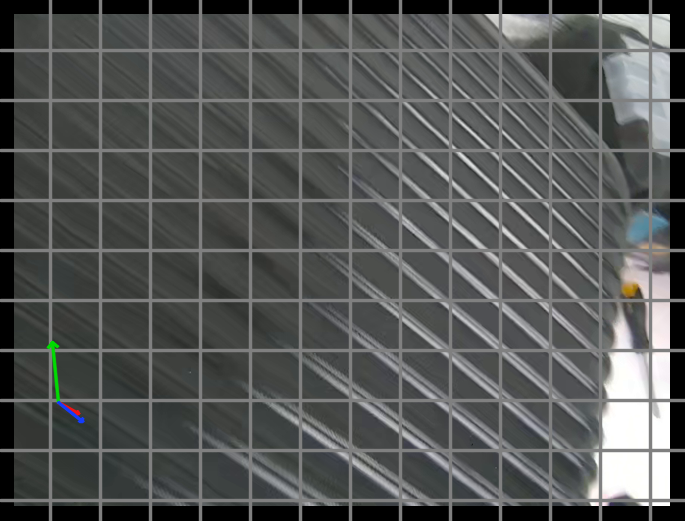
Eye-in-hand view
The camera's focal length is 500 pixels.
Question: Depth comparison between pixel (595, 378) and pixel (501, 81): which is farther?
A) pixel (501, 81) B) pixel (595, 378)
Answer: A) pixel (501, 81)

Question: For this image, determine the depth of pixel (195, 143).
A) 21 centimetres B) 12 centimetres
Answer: A) 21 centimetres

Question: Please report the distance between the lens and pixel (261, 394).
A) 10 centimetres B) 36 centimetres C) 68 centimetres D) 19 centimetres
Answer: D) 19 centimetres

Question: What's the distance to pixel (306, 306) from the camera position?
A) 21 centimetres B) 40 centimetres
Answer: A) 21 centimetres

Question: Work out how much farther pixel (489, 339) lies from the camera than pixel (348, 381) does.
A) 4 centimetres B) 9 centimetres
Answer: A) 4 centimetres

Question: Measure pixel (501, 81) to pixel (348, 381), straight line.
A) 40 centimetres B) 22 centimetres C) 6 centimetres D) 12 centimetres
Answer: B) 22 centimetres

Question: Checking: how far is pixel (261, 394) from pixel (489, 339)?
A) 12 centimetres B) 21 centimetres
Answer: A) 12 centimetres

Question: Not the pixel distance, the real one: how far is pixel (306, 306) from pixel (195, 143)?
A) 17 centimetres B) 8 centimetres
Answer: B) 8 centimetres

